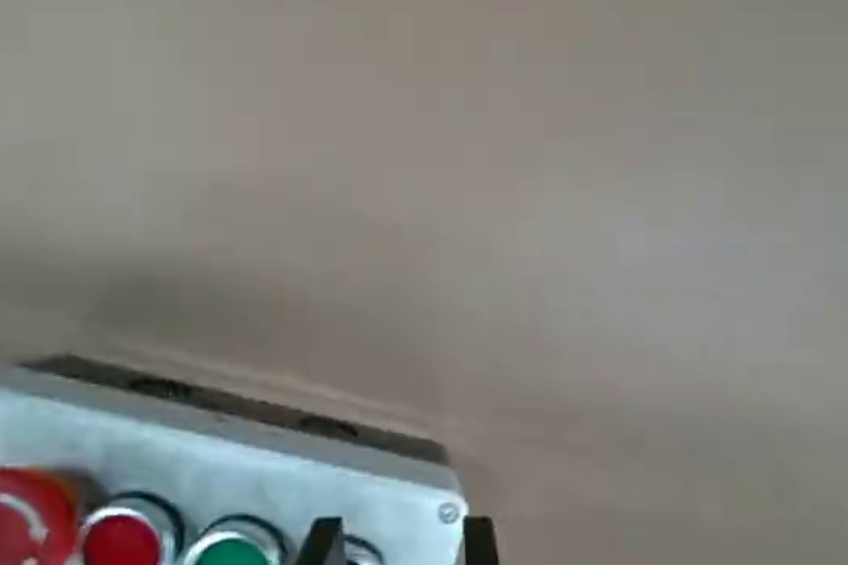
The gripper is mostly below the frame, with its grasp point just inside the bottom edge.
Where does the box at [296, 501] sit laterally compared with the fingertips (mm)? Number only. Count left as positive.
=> 37
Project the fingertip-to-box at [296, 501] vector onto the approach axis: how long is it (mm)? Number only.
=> 40
